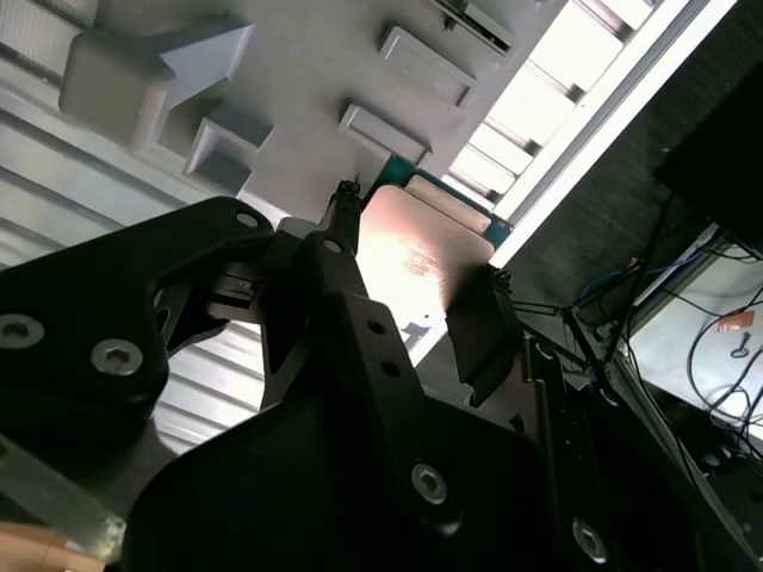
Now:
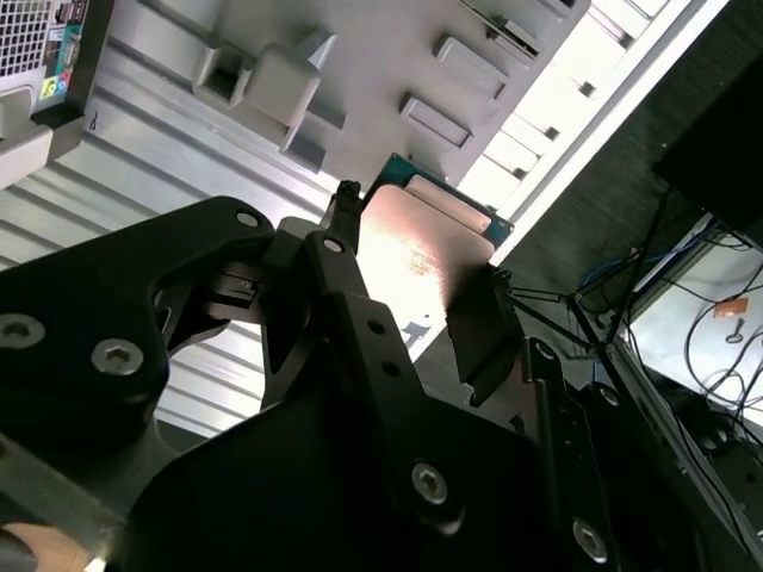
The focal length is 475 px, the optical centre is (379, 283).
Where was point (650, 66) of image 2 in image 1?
[654, 64]
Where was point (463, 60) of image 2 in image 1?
[414, 57]
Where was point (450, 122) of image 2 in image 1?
[402, 134]
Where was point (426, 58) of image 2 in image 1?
[368, 55]
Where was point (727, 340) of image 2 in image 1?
[732, 354]
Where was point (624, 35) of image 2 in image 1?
[621, 25]
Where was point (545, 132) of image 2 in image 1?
[524, 147]
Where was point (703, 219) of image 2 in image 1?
[708, 230]
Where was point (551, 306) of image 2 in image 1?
[546, 320]
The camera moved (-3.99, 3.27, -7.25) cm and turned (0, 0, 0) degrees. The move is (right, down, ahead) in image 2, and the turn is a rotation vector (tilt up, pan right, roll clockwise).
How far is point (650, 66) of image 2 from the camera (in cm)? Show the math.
Same point in image 1: (654, 64)
Lens distortion: small
Without the rotation = (654, 64) rotated by (0, 0, 0) degrees = (654, 64)
Disparity in x = 654 - 650 = 4 px, too small to triangulate
Depth ≈ 35.1 cm
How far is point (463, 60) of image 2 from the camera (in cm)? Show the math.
Same point in image 1: (414, 57)
Lens distortion: small
Without the rotation = (414, 57) rotated by (0, 0, 0) degrees = (414, 57)
Disparity in x = 414 - 463 = -49 px
Pixels from centre = 414 - 379 = 35 px
Depth = (focal length * move right - pixels from centre * move ahead) / disparity = (475 * (-3.99) - 35 * (-7.25)) / (-49) = (-1895.25 - (-253.75)) / (-49) = -1641.5 / (-49) = 33.5 cm
